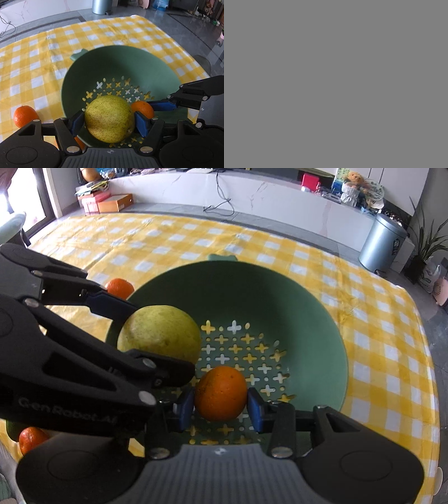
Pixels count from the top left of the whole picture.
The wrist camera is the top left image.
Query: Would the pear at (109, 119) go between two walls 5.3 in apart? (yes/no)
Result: Yes.
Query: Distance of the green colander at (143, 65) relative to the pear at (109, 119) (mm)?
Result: 159 mm.
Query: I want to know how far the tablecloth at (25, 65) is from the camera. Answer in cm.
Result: 27.4 cm.
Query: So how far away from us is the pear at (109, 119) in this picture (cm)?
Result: 12.2 cm.
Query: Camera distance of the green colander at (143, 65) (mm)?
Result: 246 mm.
